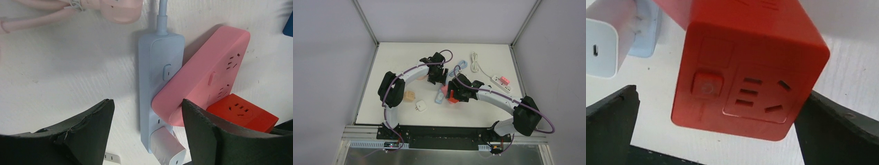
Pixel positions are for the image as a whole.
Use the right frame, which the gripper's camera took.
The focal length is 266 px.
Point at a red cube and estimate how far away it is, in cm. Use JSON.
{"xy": [751, 65], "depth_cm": 10.9}
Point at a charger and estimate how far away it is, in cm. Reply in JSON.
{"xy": [603, 34], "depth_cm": 15.6}
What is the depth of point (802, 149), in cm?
13.1
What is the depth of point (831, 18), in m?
0.177
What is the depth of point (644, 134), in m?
0.303
